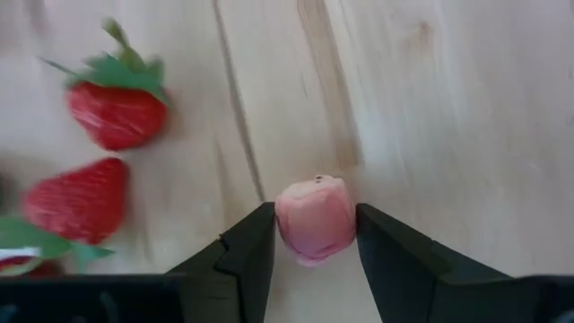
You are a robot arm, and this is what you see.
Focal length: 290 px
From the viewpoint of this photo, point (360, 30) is 4.8 inches away.
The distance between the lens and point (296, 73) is 4.9 inches.
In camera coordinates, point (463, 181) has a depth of 4.6 inches.
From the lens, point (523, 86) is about 4.5 inches away.
